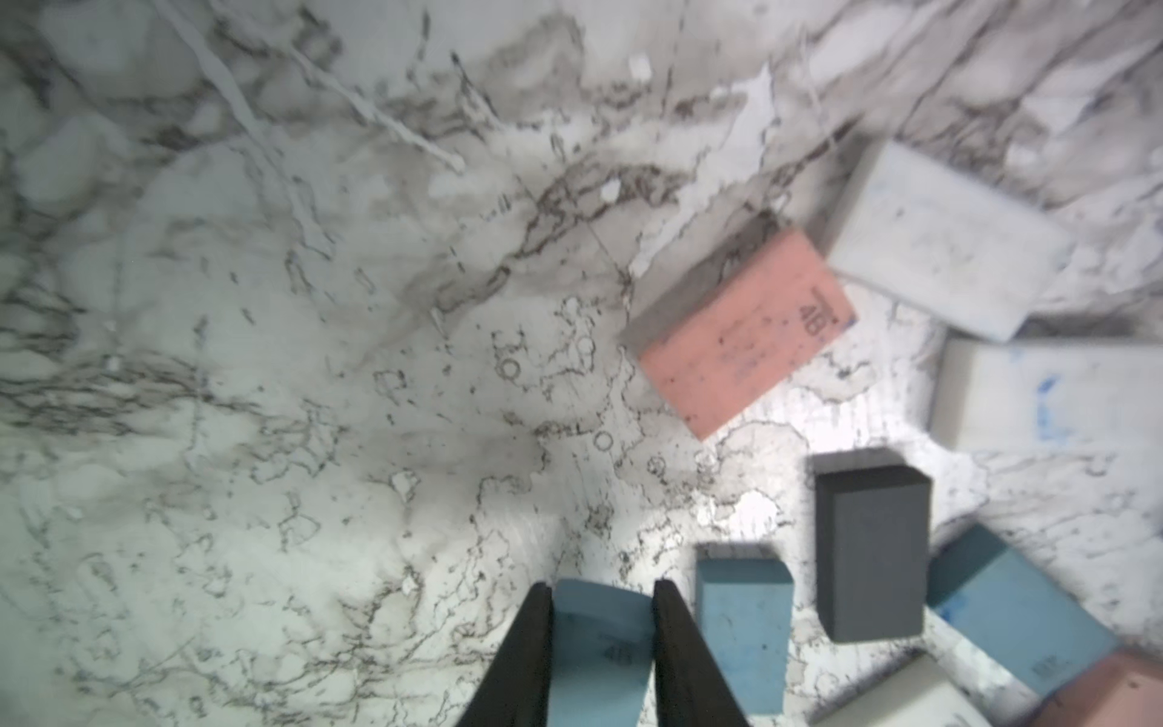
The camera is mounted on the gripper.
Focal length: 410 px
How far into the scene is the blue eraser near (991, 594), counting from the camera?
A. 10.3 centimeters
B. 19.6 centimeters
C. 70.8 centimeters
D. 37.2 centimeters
A
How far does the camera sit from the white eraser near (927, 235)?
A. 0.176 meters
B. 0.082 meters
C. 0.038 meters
B
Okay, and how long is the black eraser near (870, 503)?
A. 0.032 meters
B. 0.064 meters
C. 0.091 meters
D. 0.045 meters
D
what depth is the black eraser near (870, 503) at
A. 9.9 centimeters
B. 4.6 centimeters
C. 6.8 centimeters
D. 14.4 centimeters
A
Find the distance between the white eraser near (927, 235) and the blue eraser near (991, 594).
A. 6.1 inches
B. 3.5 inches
B
